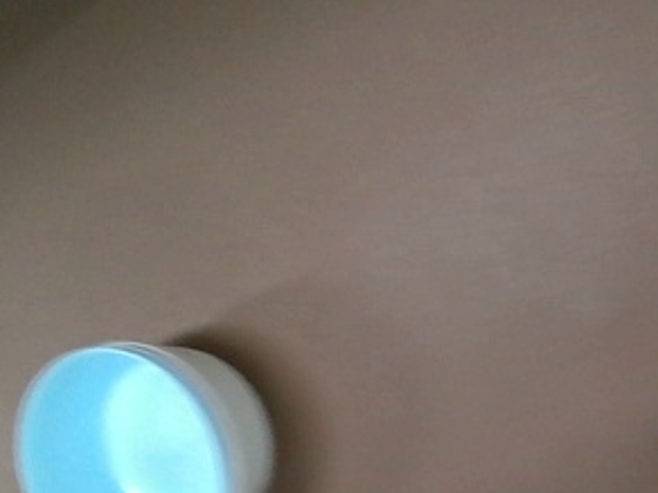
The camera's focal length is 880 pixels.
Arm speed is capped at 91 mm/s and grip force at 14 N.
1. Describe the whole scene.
A plain brownish surface fills most of the blurry view, with a darker patch in the upper left corner. At the lower left is a round, open container with a bright light-blue inside and a whitish outside, partly cut off by the bottom edge. A soft shadow falls beside it.
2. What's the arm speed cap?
The arm speed cap is 91 mm/s.
3. What's the length of the vector from the point near (242, 444) to the blue bowl near (129, 469)? Reply in plain English.
From the point near (242, 444) to the blue bowl near (129, 469) it is 11.0 cm.
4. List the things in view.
a cup or bowl, a brownish surface
5. Camera-to-surface at (25, 147) range? Reply in plain English.
The surface at (25, 147) is at a depth of 52.0 cm.
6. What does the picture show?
A blurry cup or bowl, pale outside and light blue inside, sits against a plain brownish surface.
